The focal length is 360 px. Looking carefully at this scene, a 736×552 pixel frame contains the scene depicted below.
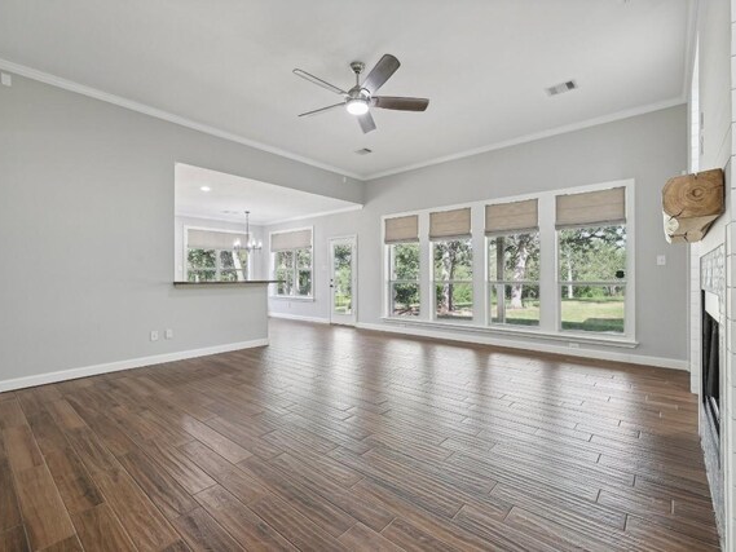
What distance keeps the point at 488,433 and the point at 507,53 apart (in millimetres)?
3354

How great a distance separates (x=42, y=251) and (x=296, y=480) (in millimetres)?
3643

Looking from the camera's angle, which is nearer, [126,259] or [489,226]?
[126,259]

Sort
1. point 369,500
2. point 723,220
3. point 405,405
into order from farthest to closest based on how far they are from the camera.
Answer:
point 405,405
point 369,500
point 723,220

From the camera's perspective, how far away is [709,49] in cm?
220

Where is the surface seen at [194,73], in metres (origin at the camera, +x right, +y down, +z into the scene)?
(-1.80, -2.10, 3.65)

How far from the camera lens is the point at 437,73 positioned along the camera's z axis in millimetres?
3730

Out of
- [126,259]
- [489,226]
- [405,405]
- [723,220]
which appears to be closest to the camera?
[723,220]

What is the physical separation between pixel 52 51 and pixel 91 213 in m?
1.56

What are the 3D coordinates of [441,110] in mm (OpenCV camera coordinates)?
(925, -2095, 4595)

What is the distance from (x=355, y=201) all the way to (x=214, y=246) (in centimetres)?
438

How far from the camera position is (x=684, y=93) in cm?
426

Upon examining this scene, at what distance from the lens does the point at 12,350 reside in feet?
11.2

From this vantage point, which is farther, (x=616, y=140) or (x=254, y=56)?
(x=616, y=140)

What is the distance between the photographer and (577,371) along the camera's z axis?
4290mm

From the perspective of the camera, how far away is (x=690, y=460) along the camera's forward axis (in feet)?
7.36

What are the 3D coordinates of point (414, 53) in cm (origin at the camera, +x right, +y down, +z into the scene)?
(43, -209, 340)

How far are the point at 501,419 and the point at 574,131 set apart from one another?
4.34 metres

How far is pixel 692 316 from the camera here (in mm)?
3131

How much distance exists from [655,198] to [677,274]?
970 mm

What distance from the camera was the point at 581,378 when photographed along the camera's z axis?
13.2 feet

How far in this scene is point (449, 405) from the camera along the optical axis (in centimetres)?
314

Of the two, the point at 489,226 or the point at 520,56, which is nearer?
the point at 520,56
